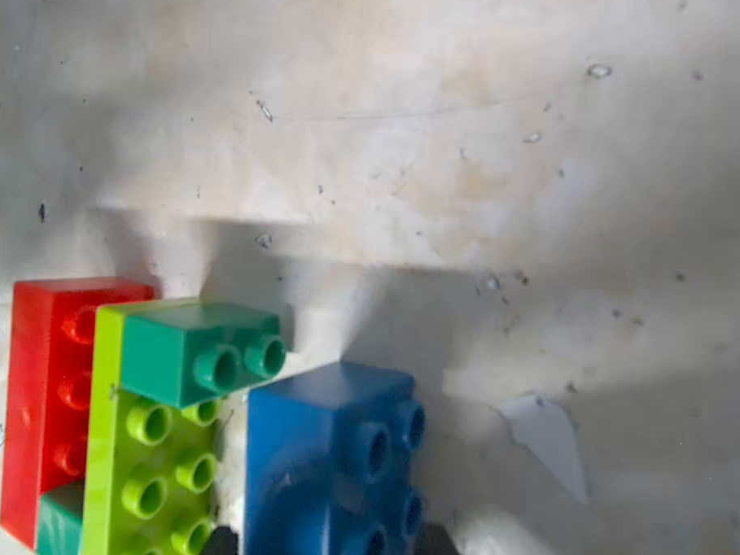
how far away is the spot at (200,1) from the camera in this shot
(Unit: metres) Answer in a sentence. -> From the lens, the spot at (200,1) is about 0.142 metres away.
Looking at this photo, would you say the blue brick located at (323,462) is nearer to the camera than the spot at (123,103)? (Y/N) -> Y
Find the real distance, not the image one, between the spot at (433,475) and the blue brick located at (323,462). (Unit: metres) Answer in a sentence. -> From the spot at (433,475) to the blue brick located at (323,462) it is 0.039 metres.
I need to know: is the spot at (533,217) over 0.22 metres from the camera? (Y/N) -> N
